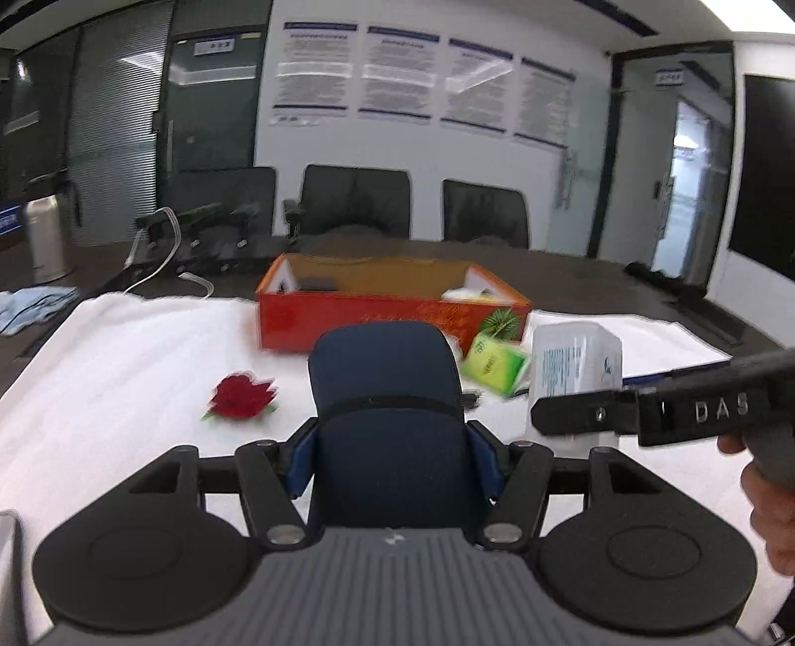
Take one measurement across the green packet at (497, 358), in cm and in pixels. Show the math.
Actual span: about 5.2 cm
Edges: (484, 385), (506, 342)
Span in the image = sqrt((506 - 484)^2 + (385 - 342)^2) = 48 px
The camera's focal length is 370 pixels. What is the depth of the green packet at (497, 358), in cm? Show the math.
Distance from the camera = focal length * actual span / span in the image = 370 * 5.2 / 48 = 40.1 cm
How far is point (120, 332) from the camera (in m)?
0.400
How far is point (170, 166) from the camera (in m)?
2.377
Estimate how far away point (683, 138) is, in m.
2.779
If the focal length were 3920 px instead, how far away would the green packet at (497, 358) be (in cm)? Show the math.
Distance from the camera = focal length * actual span / span in the image = 3920 * 5.2 / 48 = 424.7 cm
